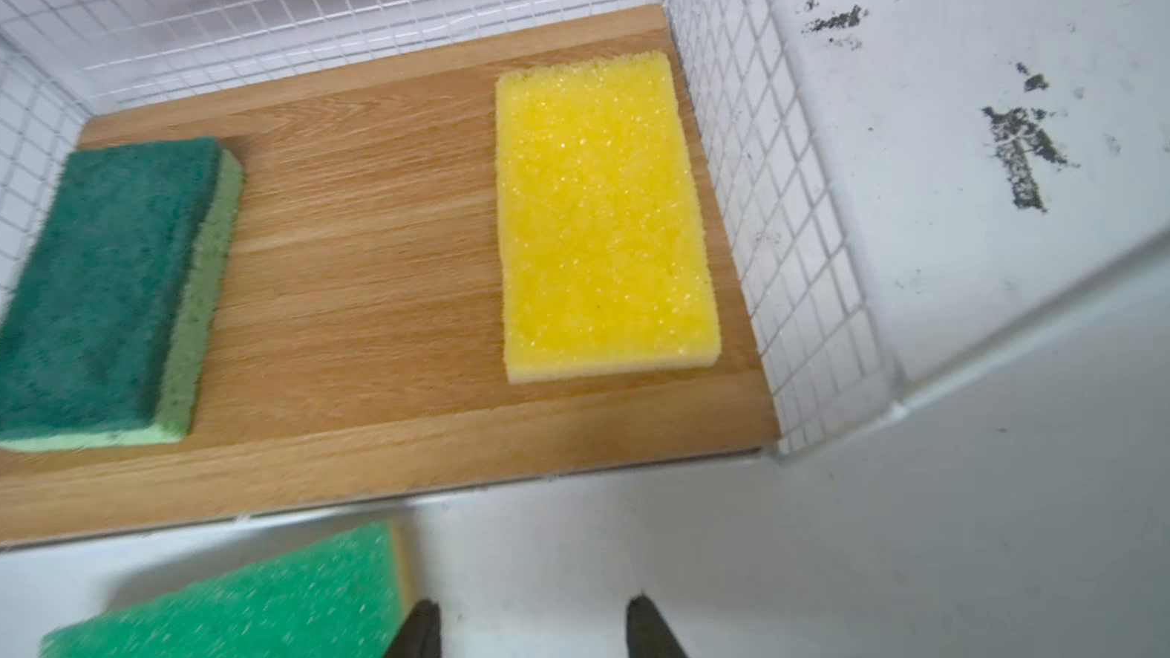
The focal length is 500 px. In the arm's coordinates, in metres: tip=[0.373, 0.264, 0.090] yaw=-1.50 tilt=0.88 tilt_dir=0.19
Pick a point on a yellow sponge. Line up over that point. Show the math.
Yellow sponge: pixel (607, 219)
Spot straight below the gripper: (561, 597)
Offset right in the image ~ 0.022 m
Offset up in the image ~ 0.112 m
Image right, in the arm's axes = (cos(yaw), sin(yaw)) = (cos(-1.50), sin(-1.50)) = (0.071, -0.997)
Image up, in the arm's axes = (-sin(yaw), cos(yaw)) = (0.997, 0.071)
Move = offset right * image right + offset up * image up = 0.022 * (0.071, -0.997) + 0.112 * (0.997, 0.071) = (0.113, -0.014) m
Goal = tip + move = (0.373, 0.264) + (0.113, -0.014) = (0.486, 0.250) m
Length of the move = sqrt(0.113**2 + (-0.014)**2) = 0.114 m
Lined up to begin with (within 0.02 m)? 0.114 >= 0.02, so no
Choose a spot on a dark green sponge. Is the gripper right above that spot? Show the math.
Dark green sponge: pixel (99, 293)
Spot straight below the gripper: (561, 597)
Offset right in the image ~ -0.167 m
Offset up in the image ~ 0.098 m
Image right, in the arm's axes = (cos(yaw), sin(yaw)) = (cos(-1.50), sin(-1.50)) = (0.071, -0.997)
Image up, in the arm's axes = (-sin(yaw), cos(yaw)) = (0.997, 0.071)
Move = offset right * image right + offset up * image up = -0.167 * (0.071, -0.997) + 0.098 * (0.997, 0.071) = (0.086, 0.173) m
Goal = tip + move = (0.373, 0.264) + (0.086, 0.173) = (0.459, 0.437) m
Length of the move = sqrt(0.086**2 + 0.173**2) = 0.193 m
Lined up (within 0.02 m)? 0.193 >= 0.02, so no
